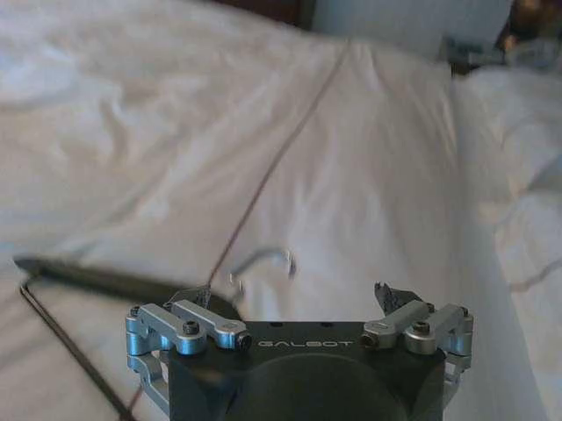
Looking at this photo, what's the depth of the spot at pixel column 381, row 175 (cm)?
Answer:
Approx. 53.8 cm.
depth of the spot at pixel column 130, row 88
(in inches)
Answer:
Approx. 30.2 in.
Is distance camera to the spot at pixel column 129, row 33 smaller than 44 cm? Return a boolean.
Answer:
False
